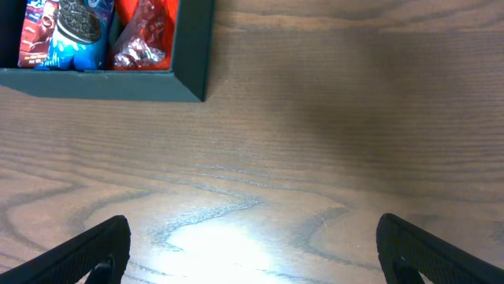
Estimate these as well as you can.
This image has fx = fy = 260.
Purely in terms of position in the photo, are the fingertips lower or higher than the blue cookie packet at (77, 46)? In the photo, the fingertips appear lower than the blue cookie packet at (77, 46).
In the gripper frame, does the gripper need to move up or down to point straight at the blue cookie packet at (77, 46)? The gripper should go up.
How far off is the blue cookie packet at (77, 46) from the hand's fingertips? About 8.9 inches straight-line.
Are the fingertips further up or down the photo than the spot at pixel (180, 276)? In the photo, the fingertips appear further up.
